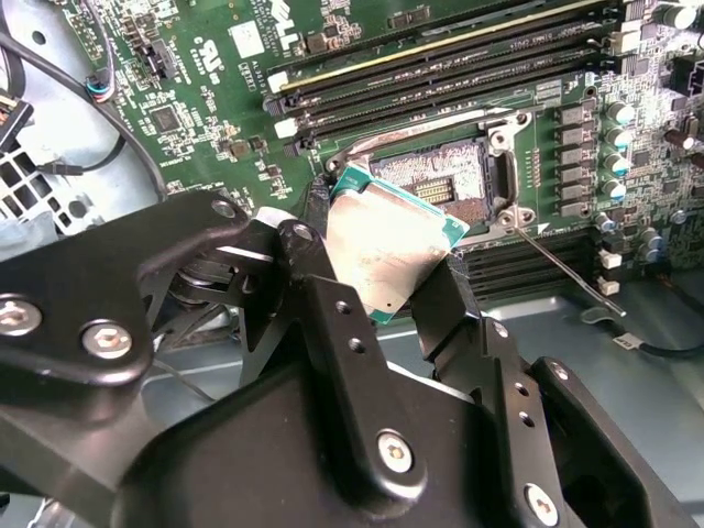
Looking from the camera, how much further away is point (x=476, y=285) than point (x=538, y=403)? -> ~0.175 m
Which would the camera see as farther away: point (x=680, y=37) or the cpu located at (x=385, y=248)? -> point (x=680, y=37)
Determine the distance from the cpu located at (x=385, y=248) to point (x=538, y=403). -> ~0.067 m
